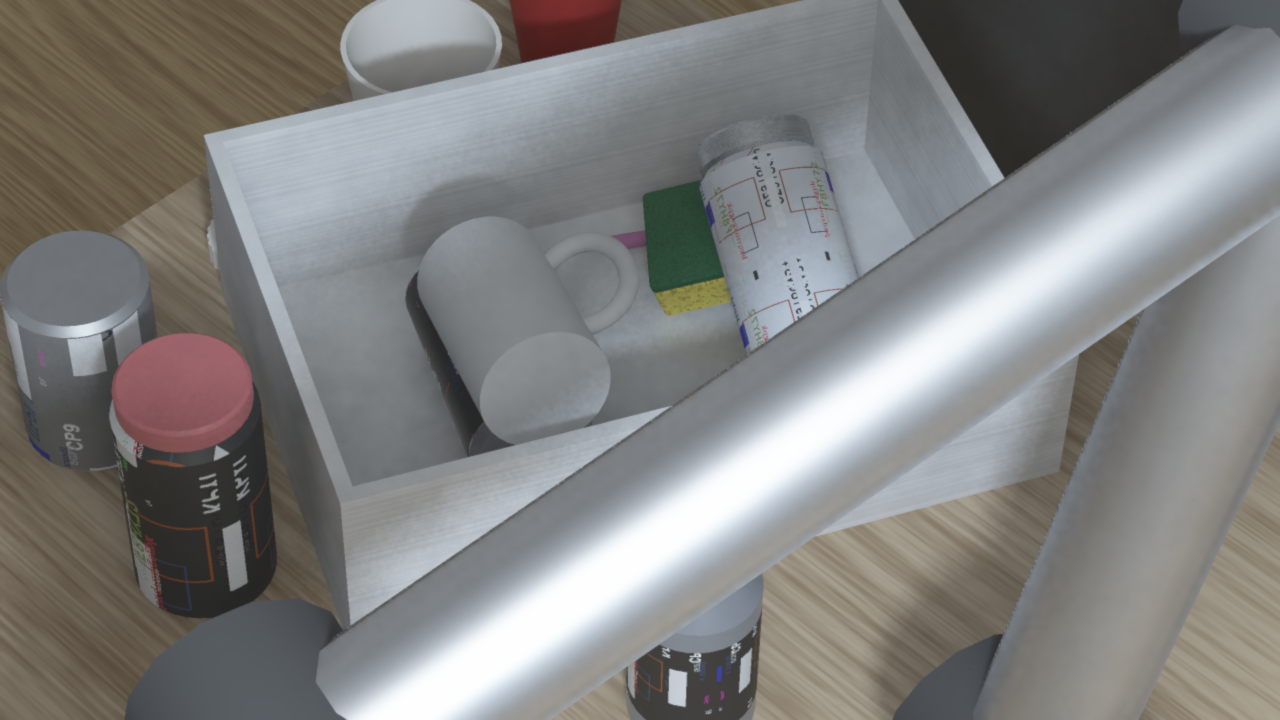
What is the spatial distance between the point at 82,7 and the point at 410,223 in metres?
1.386

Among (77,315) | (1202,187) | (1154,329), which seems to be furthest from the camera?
(77,315)

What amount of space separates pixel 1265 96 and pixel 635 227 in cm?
71.1

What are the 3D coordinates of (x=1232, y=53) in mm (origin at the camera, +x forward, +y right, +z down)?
(1137, 207, -107)

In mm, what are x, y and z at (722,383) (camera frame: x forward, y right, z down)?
(1127, 29, 8)

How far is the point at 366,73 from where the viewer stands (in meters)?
1.804

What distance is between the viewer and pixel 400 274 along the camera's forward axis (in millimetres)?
1777

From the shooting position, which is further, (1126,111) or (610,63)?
(610,63)

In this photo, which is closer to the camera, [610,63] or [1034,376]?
[1034,376]

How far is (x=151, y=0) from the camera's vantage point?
3076mm

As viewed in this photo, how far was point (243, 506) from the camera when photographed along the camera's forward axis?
61.69 inches

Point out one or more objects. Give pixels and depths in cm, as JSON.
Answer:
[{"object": "can", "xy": [74, 339], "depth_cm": 160.3}, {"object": "jar", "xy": [193, 475], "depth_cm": 153.2}]

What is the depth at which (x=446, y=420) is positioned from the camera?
1.706 meters

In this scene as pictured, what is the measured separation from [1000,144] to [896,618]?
621 mm

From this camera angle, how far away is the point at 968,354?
1.116 m

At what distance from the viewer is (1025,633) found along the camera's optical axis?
1.341 meters

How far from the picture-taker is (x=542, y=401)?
1563mm

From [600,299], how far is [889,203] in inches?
6.99
